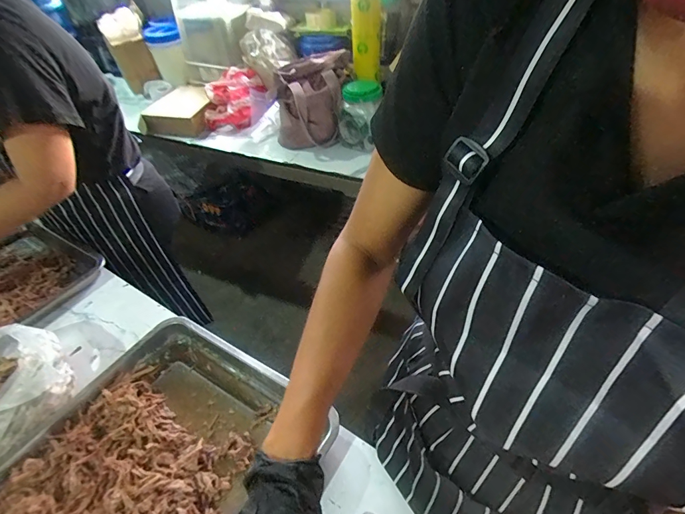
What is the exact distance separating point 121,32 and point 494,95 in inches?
81.27

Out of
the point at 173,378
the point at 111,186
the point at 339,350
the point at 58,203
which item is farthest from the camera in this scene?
the point at 111,186

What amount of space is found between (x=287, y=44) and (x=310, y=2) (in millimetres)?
222

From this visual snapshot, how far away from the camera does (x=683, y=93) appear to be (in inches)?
5.88

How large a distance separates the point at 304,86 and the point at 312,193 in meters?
0.797

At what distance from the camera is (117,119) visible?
85.8 cm

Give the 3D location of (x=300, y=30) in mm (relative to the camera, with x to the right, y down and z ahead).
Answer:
(-157, -847, 1419)

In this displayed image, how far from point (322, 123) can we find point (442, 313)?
3.573 ft

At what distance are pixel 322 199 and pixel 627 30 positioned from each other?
6.175 feet

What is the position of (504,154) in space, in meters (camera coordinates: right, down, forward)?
(0.088, -0.056, 0.208)

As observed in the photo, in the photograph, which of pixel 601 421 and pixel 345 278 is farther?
pixel 345 278

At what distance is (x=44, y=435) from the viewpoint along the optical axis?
556mm

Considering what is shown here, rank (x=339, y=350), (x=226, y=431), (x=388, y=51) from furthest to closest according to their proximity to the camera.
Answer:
(x=388, y=51) > (x=226, y=431) > (x=339, y=350)

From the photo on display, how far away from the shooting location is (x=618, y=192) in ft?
0.559

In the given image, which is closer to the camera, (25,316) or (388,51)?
(25,316)

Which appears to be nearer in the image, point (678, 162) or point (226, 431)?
point (678, 162)

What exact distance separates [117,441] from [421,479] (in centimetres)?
44.7

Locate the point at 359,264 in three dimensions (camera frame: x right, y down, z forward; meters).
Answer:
(0.015, 0.007, 0.347)

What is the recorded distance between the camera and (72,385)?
25.34 inches

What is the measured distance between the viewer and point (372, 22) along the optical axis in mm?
1146

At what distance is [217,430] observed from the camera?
1.928ft

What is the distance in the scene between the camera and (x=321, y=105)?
119.7 centimetres

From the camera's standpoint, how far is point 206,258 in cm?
180.8
